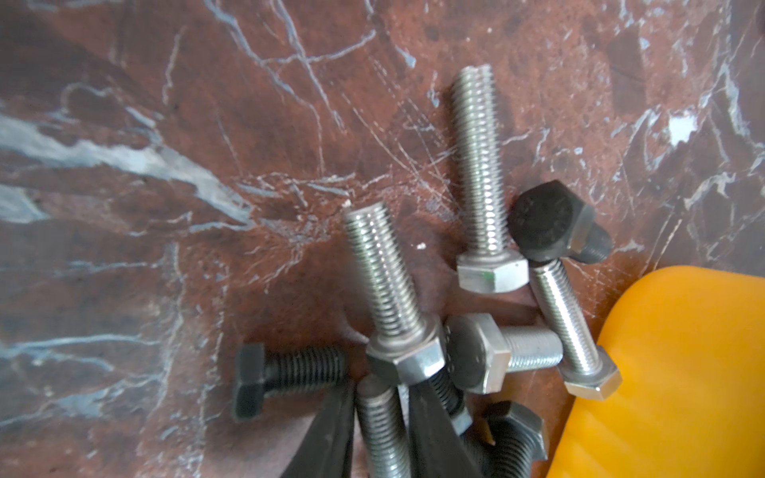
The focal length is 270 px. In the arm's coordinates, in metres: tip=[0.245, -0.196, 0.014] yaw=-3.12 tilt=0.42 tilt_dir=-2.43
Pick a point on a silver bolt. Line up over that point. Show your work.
Silver bolt: at (385, 449)
Going straight down, the gripper lands at: (381, 389)
Error right in the image ≈ -0.002 m
Error up in the image ≈ -0.012 m
Image right, in the arm's axes = (cos(yaw), sin(yaw)) = (cos(-3.12), sin(-3.12)) = (-1.000, -0.022)
Image up, in the arm's axes = (-sin(yaw), cos(yaw)) = (0.022, -1.000)
Move = error right × image right + error up × image up = -0.002 × (-1.000, -0.022) + (-0.012) × (0.022, -1.000) = (0.002, 0.012) m
Target = tip + move = (0.245, -0.196) + (0.002, 0.012) = (0.247, -0.184) m
Length of the move = √(0.002² + 0.012²) = 0.012 m
Lined up to begin with (within 0.02 m)? 0.012 < 0.02, so yes
